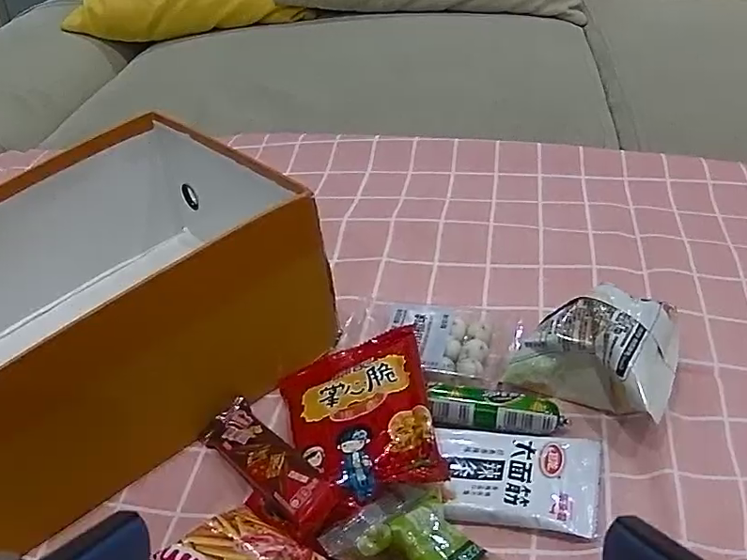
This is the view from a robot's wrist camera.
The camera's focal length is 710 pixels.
> How wide does the hand have to open to take the glossy red snack packet at column 360, row 409 (cm)? Tell me briefly.
Around 7.4 centimeters, I'd say.
> How far back from the lens is the glossy red snack packet at column 360, row 409 (cm)? Tell me briefly.
I'd estimate 37.3 centimeters.
